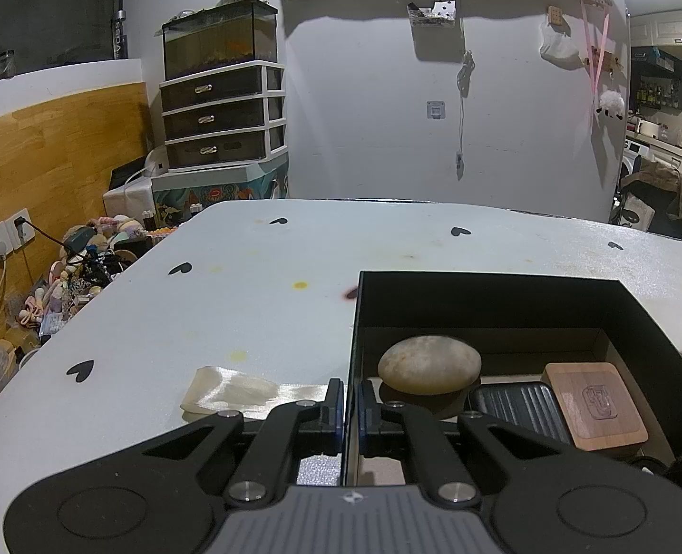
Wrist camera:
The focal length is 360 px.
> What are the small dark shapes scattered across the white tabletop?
Black hearts
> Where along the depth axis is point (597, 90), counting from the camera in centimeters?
Approximately 76.7 centimeters.
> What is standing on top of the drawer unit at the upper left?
A glass fish tank
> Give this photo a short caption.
Robot gripper at a white table
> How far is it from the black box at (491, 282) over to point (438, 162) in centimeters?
Approximately 91.6 centimeters.
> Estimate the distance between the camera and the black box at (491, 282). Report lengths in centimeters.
Approximately 21.5 centimeters.
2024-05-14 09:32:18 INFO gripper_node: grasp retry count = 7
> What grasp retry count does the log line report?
7
